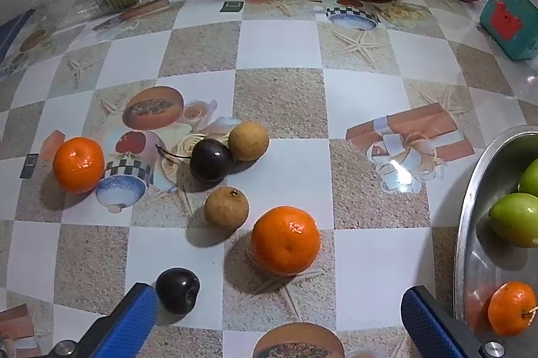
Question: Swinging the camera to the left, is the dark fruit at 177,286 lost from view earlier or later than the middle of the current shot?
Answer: later

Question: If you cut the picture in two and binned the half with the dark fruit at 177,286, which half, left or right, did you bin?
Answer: left

